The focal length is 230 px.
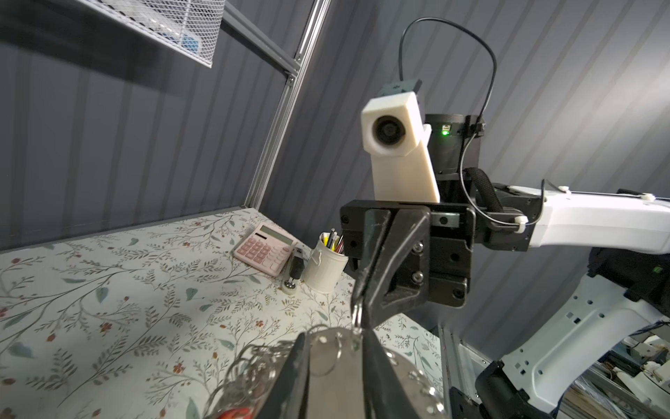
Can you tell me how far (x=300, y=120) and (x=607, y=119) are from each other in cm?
77.1

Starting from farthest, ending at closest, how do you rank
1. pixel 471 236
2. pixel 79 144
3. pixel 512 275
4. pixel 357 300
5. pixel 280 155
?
pixel 280 155 → pixel 512 275 → pixel 79 144 → pixel 471 236 → pixel 357 300

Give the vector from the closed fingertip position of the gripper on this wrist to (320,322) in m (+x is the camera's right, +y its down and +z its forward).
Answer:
(-0.031, 0.176, 0.414)

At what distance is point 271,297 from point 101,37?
1.622 ft

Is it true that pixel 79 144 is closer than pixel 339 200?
Yes

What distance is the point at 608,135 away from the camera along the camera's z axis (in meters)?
0.530

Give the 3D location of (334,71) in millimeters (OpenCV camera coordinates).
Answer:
(-3, -394, 720)

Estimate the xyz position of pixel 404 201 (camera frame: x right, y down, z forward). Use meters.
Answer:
(0.058, -0.007, 0.197)

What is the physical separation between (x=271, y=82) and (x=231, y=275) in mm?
519

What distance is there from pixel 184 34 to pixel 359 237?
38.3cm

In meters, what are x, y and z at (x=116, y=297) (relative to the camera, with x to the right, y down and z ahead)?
(-0.339, 0.127, 0.364)

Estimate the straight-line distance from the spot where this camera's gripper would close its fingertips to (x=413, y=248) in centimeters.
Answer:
9.1

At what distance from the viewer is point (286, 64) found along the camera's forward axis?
0.684 meters

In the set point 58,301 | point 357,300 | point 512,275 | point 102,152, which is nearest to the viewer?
point 357,300

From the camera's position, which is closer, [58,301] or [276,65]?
[58,301]

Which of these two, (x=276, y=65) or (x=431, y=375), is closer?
(x=431, y=375)

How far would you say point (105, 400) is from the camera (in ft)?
0.861

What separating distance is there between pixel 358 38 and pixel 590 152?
0.639 meters

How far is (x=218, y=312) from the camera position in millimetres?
419

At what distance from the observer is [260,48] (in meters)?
0.581

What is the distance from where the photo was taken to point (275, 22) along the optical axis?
23.85 inches

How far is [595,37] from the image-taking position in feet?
1.693

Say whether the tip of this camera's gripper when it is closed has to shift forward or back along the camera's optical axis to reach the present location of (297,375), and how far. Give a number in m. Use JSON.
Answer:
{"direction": "back", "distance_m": 0.023}

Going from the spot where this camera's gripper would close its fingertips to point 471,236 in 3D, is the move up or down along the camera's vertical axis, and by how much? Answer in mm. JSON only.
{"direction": "up", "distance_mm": 33}

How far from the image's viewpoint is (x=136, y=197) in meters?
0.507

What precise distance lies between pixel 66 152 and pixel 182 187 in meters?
0.228

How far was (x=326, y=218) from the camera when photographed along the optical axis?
2.605 feet
